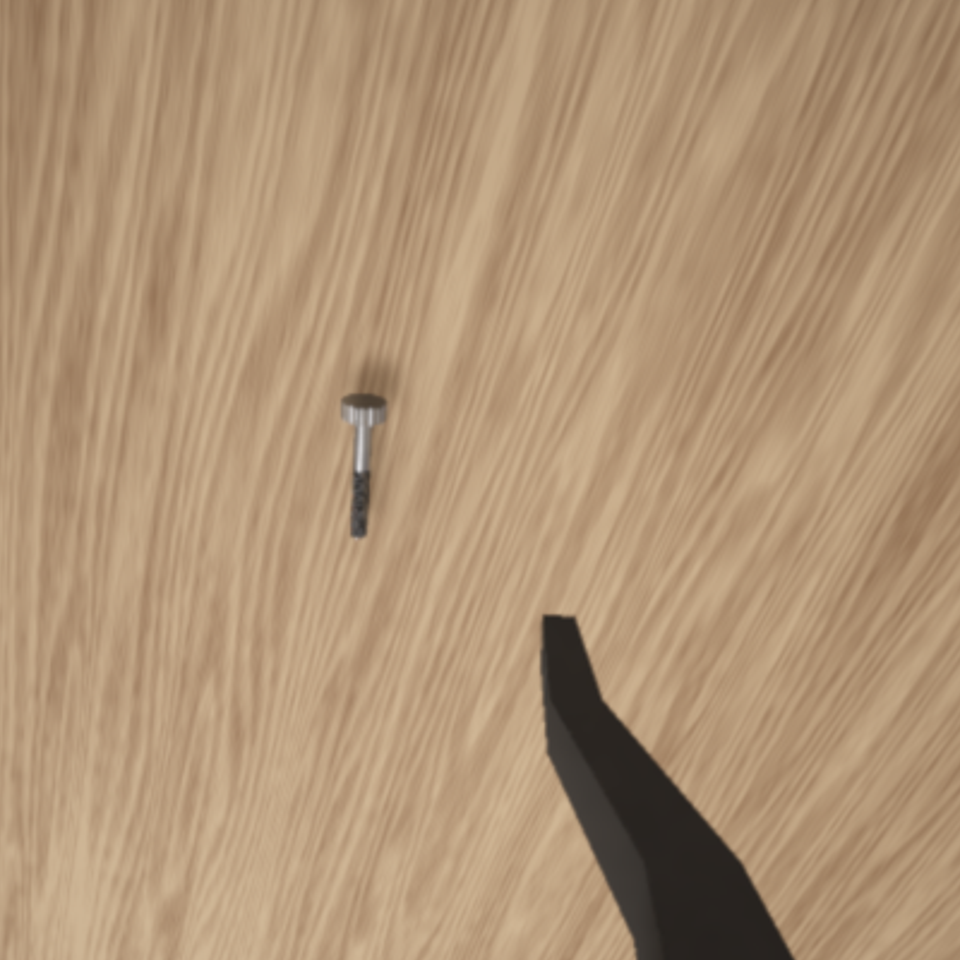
Does the ray from the fingers go within 1 in of the spot at (517,550)? Yes or no? No.
Compute the displacement from the fingertips to the spot at (601,229) in the end-effector frame. Use inches. A rough figure will do. Right by 2 in / up by 2 in / forward by 4 in.
How far in front of the tool tip does the spot at (517,550) sit along the gripper's pointing direction, ignoring sideways offset? Use inches. A rough figure will do. 4 in.
How much space is there between your fingertips and the bolt? Use inches. A rough figure will do. 4 in.
